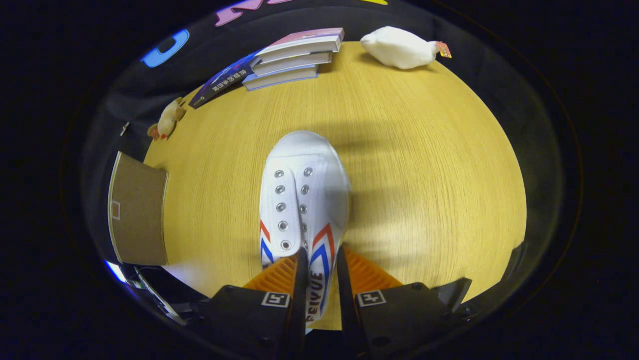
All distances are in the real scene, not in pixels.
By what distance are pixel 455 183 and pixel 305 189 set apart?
0.570 feet

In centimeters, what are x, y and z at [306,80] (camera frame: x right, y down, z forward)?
(-3.3, -23.9, 25.7)

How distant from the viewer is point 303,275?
0.10 metres

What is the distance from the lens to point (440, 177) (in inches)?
6.18

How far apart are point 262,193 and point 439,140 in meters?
0.23

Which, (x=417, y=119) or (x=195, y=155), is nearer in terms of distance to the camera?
(x=417, y=119)

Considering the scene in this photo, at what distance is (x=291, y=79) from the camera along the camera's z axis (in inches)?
10.29

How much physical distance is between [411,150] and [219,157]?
29.5 cm

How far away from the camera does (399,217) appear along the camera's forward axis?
0.511 feet

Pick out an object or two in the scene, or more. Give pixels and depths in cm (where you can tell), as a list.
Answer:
- white plush toy (399, 47)
- white canvas shoe (301, 200): 14.2 cm
- small tan plush toy (167, 119)
- wooden table (424, 175): 16.2 cm

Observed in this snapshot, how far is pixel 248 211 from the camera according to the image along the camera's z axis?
0.640ft

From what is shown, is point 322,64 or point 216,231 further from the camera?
point 322,64

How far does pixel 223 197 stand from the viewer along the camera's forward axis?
0.693 ft

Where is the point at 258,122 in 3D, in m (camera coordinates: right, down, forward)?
(-0.110, -0.124, 0.243)

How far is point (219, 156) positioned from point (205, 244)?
0.17 m

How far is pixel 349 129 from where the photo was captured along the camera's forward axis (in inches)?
7.88

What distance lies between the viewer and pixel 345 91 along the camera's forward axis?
0.739 ft
